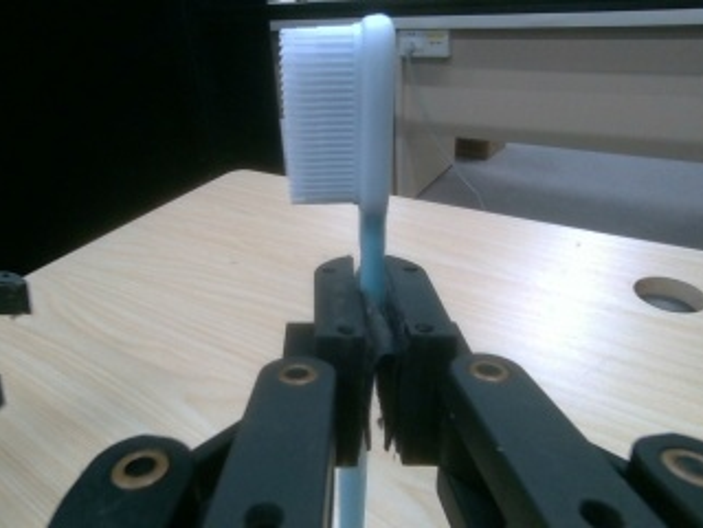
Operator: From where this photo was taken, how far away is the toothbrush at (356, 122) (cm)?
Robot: around 8.1 cm
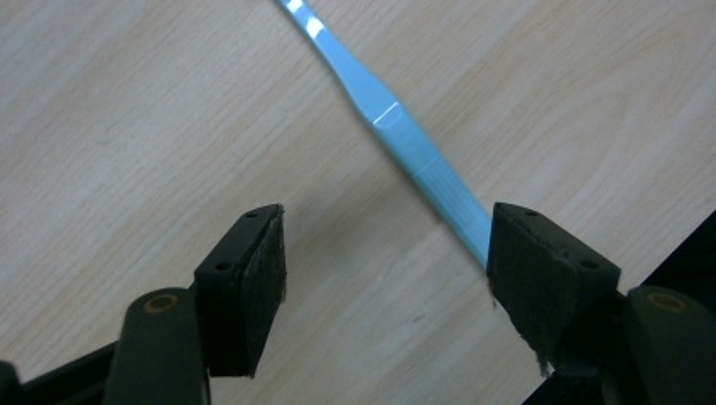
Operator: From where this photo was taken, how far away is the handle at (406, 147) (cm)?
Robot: around 12.3 cm
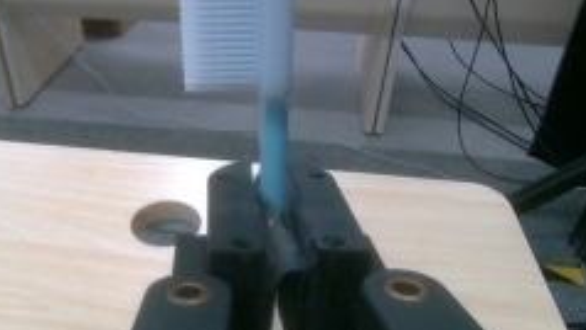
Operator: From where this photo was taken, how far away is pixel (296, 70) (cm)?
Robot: around 207.1 cm
